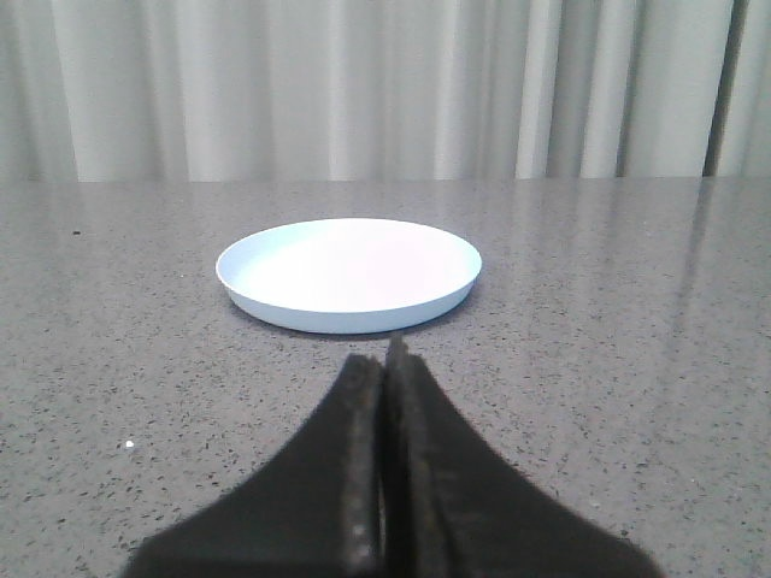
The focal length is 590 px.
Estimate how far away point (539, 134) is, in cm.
73.4
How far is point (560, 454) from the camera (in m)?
0.25
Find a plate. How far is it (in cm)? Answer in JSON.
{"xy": [333, 276], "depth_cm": 43.4}
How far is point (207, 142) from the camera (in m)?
0.71
